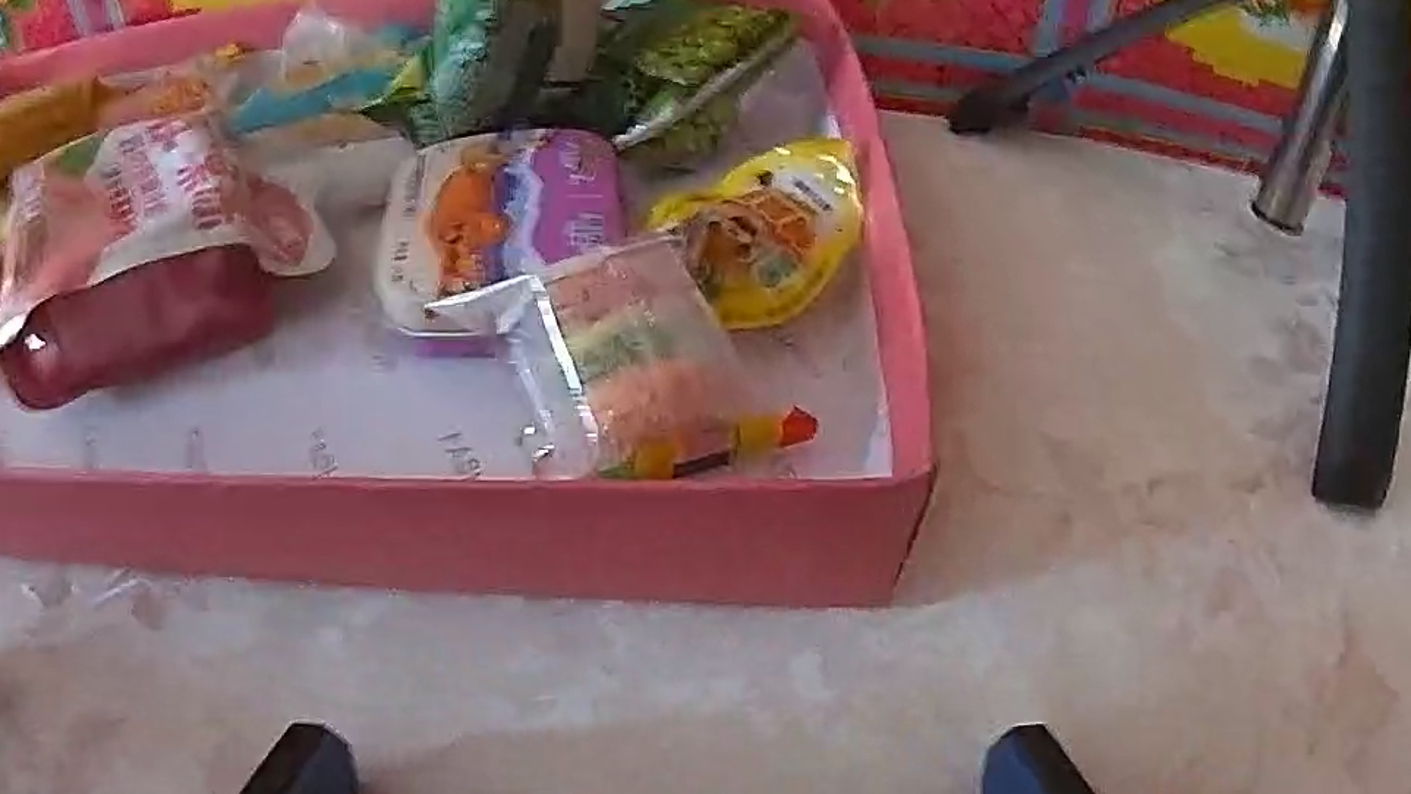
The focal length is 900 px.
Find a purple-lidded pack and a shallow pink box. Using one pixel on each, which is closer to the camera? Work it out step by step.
Purple-lidded pack: at (481, 211), depth ~ 16.5 cm
Shallow pink box: at (726, 535), depth ~ 11.6 cm
Depths: 11.6 < 16.5
Answer: shallow pink box
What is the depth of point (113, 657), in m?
0.125
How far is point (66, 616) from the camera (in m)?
0.129
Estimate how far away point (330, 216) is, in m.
0.185
